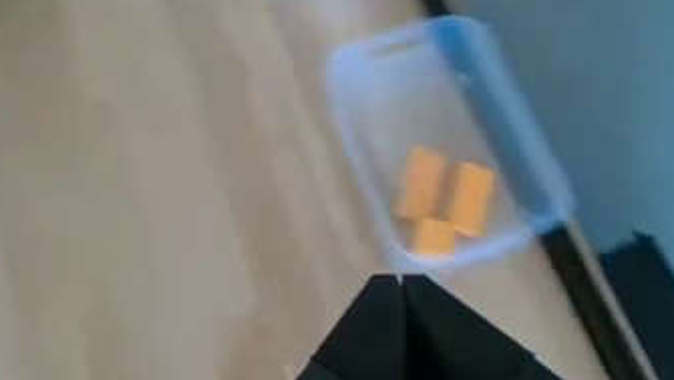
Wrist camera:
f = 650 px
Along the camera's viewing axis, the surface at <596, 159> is 152.7 cm out.
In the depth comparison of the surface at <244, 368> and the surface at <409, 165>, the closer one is the surface at <244, 368>.
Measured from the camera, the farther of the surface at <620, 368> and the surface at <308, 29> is the surface at <308, 29>.
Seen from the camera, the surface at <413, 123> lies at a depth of 60.2 cm.
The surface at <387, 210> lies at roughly 56.7 cm from the camera.
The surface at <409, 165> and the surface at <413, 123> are 4.3 cm apart.
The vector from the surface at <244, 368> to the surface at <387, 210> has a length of 17.9 cm.
